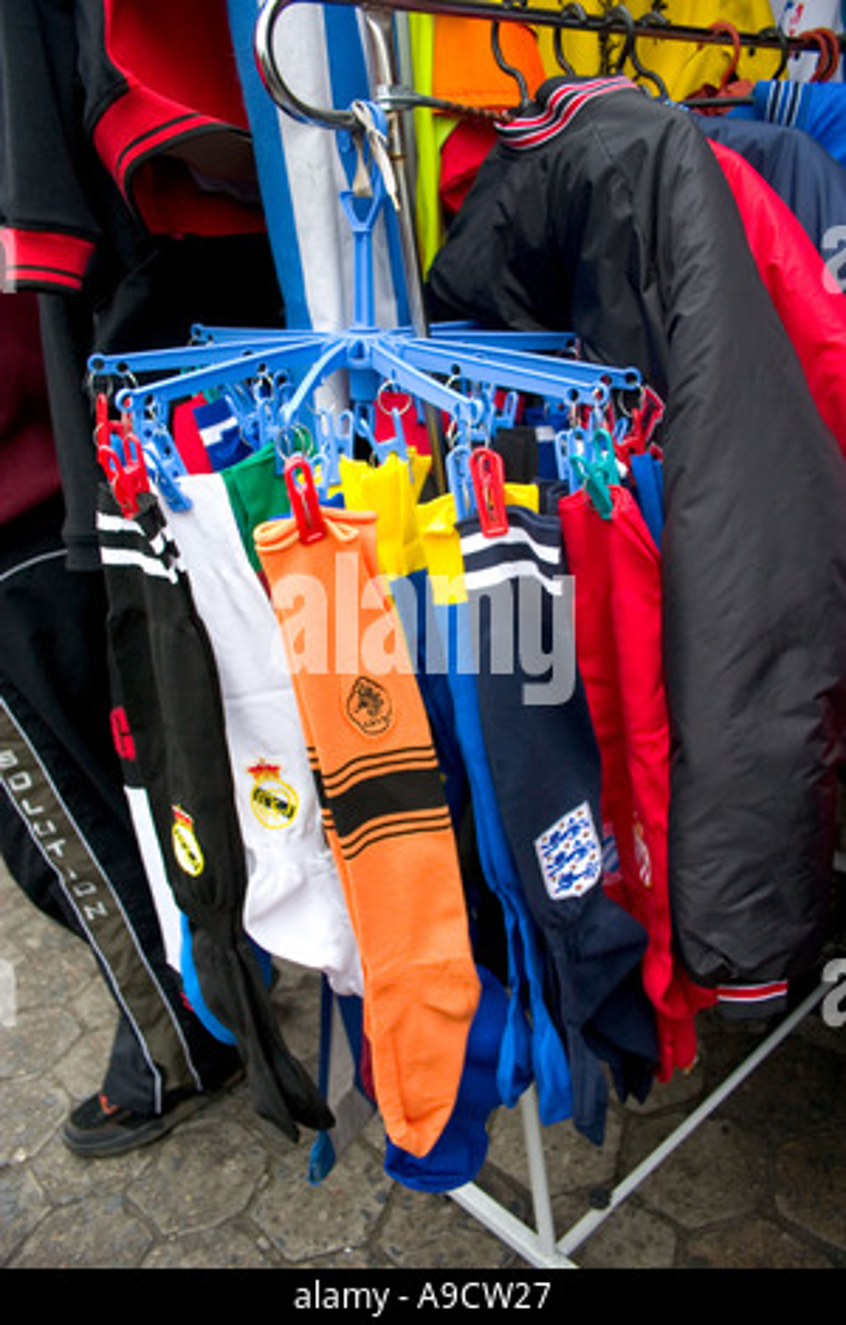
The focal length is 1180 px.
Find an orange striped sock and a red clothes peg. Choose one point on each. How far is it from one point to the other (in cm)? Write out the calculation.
Orange striped sock: at (379, 816), depth ≈ 91.4 cm
Red clothes peg: at (489, 489), depth ≈ 90.2 cm
Gap across the image ≈ 26.6 cm
Depth gap = 91.4 − 90.2 = 1.2 cm
Straight-line distance = √(gap across the image² + depth gap²) = √(26.6² + 1.2²) = 26.6 cm
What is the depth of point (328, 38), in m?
1.126
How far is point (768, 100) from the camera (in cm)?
132.6
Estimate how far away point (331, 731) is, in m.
0.903
